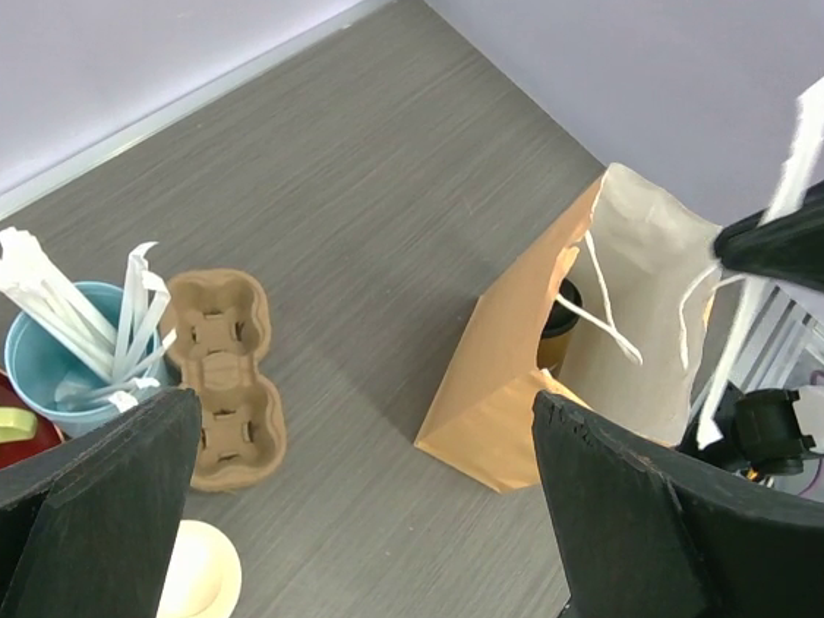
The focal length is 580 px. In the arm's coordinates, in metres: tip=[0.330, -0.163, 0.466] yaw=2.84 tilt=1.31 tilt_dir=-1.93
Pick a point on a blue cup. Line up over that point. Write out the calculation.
Blue cup: pixel (40, 363)
Going straight down, the gripper lands at: (262, 533)
Gap right in the picture ≈ -0.189 m
Gap up in the picture ≈ 0.114 m
Picture right, in the arm's axes = (cos(yaw), sin(yaw)) = (cos(2.84), sin(2.84)) = (-0.955, 0.297)
Picture up, in the arm's axes = (-sin(yaw), cos(yaw)) = (-0.297, -0.955)
Move = gap right · picture right + gap up · picture up = -0.189 · (-0.955, 0.297) + 0.114 · (-0.297, -0.955) = (0.147, -0.165) m
Goal = tip + move = (0.330, -0.163) + (0.147, -0.165) = (0.477, -0.328) m
Distance to move = √(0.147² + (-0.165)²) = 0.221 m
Lined up already (within 0.02 m)? 0.221 ≥ 0.02, so no
